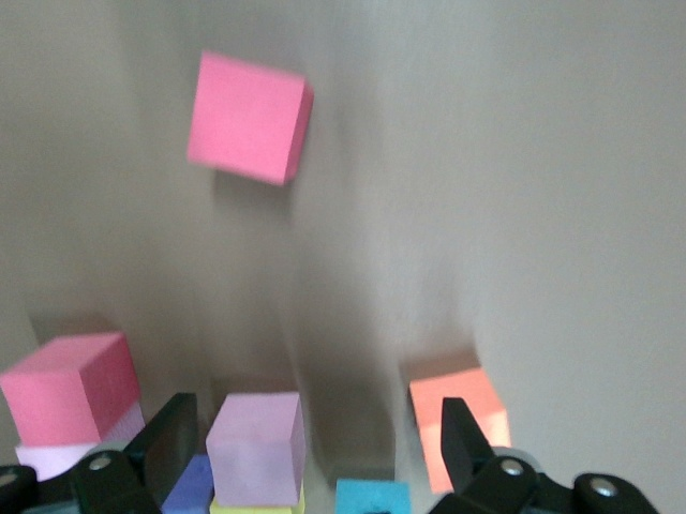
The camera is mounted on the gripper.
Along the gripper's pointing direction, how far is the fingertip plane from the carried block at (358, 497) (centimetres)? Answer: The approach depth from the fingertips to the carried block at (358, 497) is about 14.4 centimetres.
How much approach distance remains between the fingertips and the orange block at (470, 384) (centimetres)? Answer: Along the gripper's pointing direction, the orange block at (470, 384) lies ahead of the fingertips by 15.9 centimetres.
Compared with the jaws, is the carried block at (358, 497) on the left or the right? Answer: With respect to the fingers, the carried block at (358, 497) is located on the right.
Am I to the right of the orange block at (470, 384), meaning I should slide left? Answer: no
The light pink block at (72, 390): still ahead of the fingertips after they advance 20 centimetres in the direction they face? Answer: no
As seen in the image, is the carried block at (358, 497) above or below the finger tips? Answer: In the image, the carried block at (358, 497) is below the finger tips.
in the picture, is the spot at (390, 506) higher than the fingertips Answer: No.
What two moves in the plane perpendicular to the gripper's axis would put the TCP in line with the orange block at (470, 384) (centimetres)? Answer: In the end effector's frame, pointing the fingers straight at the orange block at (470, 384) calls for a shift of 10.7 centimetres right and 4.9 centimetres down.
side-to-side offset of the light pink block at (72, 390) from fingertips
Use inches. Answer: The left/right displacement of the light pink block at (72, 390) relative to the tool tip is 7.2 inches left.
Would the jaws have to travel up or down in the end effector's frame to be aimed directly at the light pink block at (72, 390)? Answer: For pointing at the light pink block at (72, 390), the required vertical shift in the gripper's own frame is down.
